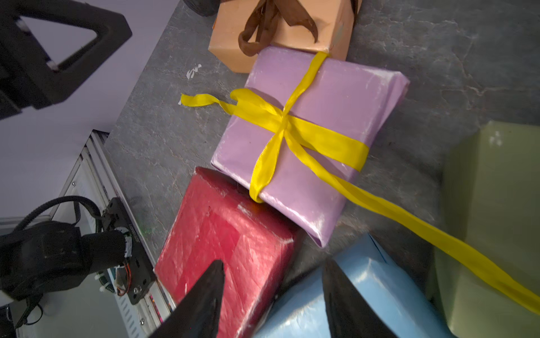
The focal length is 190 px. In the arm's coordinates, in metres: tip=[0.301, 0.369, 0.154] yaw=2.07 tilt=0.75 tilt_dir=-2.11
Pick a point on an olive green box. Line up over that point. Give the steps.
Olive green box: pixel (491, 205)
Where the gripper would land: (323, 230)
Error right in the picture ≈ 0.118 m
Error up in the picture ≈ 0.031 m
Picture right, in the arm's axes = (cos(yaw), sin(yaw)) = (cos(2.07), sin(2.07)) = (-0.479, 0.878)
Picture up, in the arm's axes = (-sin(yaw), cos(yaw)) = (-0.878, -0.479)
Move = error right · picture right + error up · picture up = 0.118 · (-0.479, 0.878) + 0.031 · (-0.878, -0.479) = (-0.084, 0.089) m
New position = tip + move = (0.301, 0.369) + (-0.084, 0.089) = (0.217, 0.458) m
Length of the move = √((-0.084)² + 0.089²) = 0.122 m
Lined up to begin with (within 0.02 m)? 0.122 ≥ 0.02, so no
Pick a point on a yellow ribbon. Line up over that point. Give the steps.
Yellow ribbon: pixel (284, 120)
Where the gripper would land: (323, 230)
Error right in the picture ≈ -0.015 m
Error up in the picture ≈ 0.098 m
Picture right, in the arm's axes = (cos(yaw), sin(yaw)) = (cos(2.07), sin(2.07)) = (-0.479, 0.878)
Picture up, in the arm's axes = (-sin(yaw), cos(yaw)) = (-0.878, -0.479)
Move = error right · picture right + error up · picture up = -0.015 · (-0.479, 0.878) + 0.098 · (-0.878, -0.479) = (-0.079, -0.060) m
New position = tip + move = (0.301, 0.369) + (-0.079, -0.060) = (0.222, 0.309) m
Length of the move = √((-0.079)² + (-0.060)²) = 0.099 m
Lined up to begin with (within 0.02 m)? 0.099 ≥ 0.02, so no
